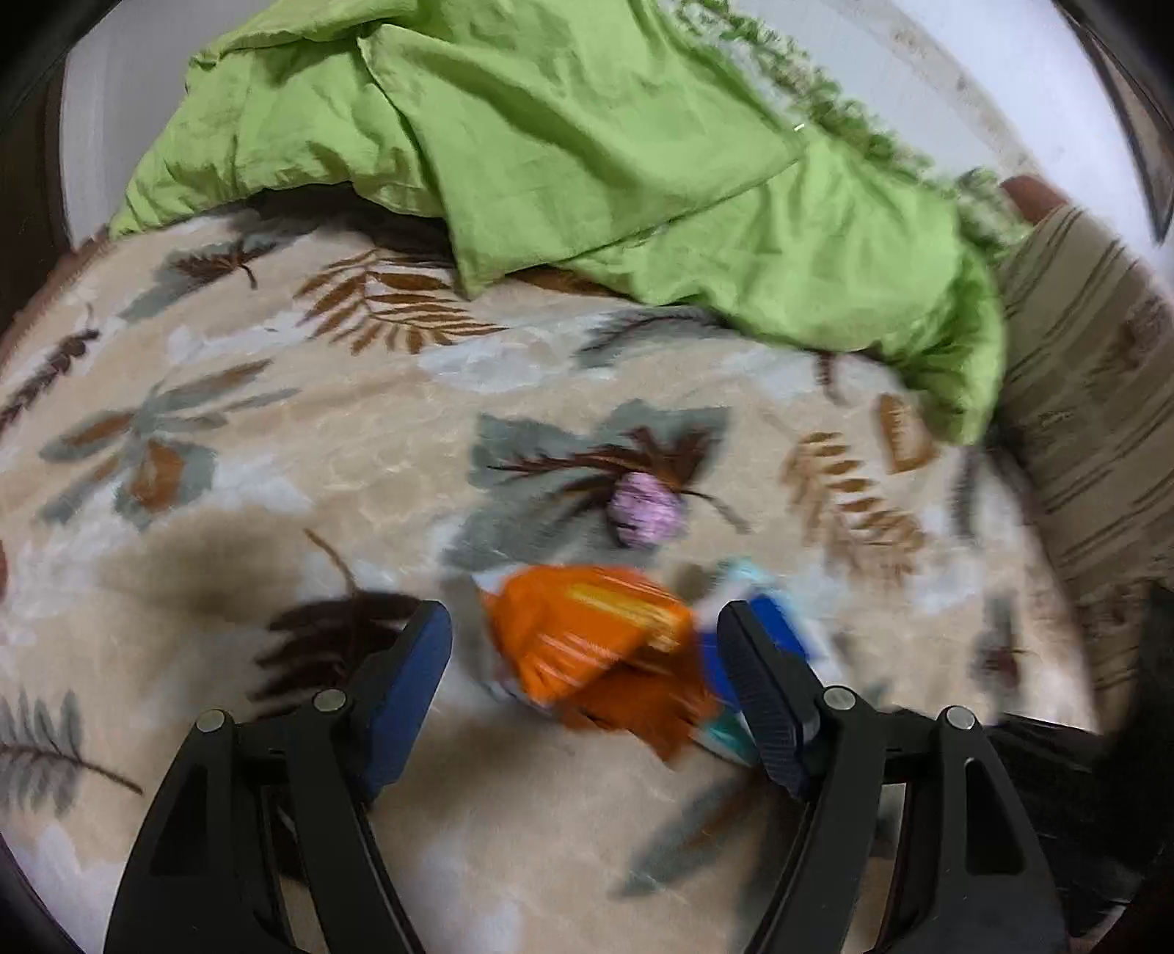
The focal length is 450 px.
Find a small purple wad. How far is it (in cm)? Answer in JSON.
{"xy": [646, 511], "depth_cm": 19.9}
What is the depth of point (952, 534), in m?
0.30
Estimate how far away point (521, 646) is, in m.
0.12
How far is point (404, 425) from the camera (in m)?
0.20
